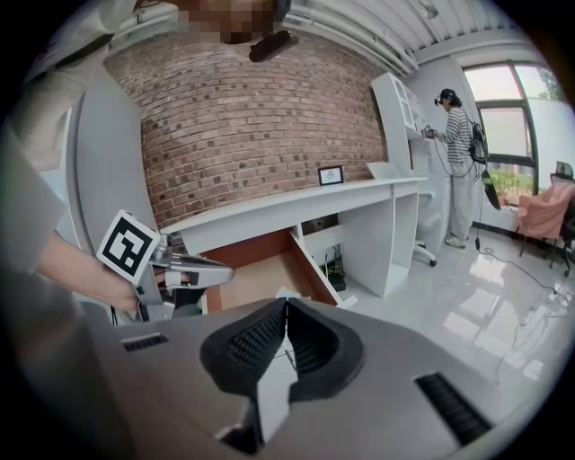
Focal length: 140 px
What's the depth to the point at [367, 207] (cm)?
71.9cm.

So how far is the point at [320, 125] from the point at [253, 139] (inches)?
21.8in.

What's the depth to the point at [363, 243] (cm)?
82.3cm.

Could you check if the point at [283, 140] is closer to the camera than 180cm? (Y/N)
Y.

